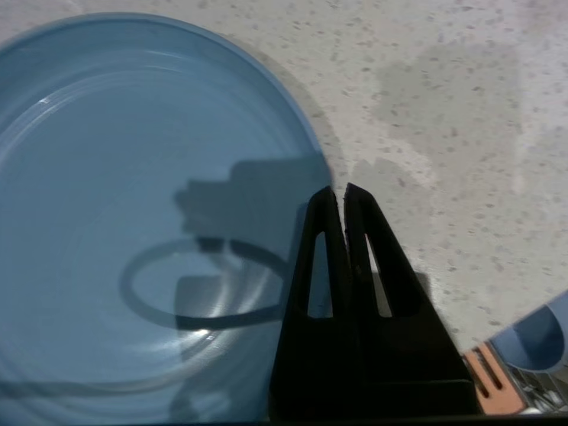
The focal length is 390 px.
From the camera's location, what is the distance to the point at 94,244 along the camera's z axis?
0.184 meters

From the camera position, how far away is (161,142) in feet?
0.609

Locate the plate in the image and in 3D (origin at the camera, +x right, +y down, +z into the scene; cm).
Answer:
(84,206), at (-9.2, -0.3, 18.6)

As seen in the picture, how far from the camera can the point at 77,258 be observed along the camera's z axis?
0.184 meters

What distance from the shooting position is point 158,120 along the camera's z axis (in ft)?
0.611

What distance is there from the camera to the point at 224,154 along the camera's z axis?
18.0 cm

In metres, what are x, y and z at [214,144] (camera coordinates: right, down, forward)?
(-0.032, -0.032, 0.182)

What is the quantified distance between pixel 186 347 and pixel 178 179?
3.00 inches

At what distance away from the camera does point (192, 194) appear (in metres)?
0.181

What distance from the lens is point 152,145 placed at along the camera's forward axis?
18.6 centimetres

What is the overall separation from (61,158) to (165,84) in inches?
2.36

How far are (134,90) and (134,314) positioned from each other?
0.341 feet

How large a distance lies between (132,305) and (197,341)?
0.034 meters

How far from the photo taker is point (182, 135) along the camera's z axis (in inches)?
7.26

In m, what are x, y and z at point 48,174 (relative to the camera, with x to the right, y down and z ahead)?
(-0.110, -0.018, 0.189)
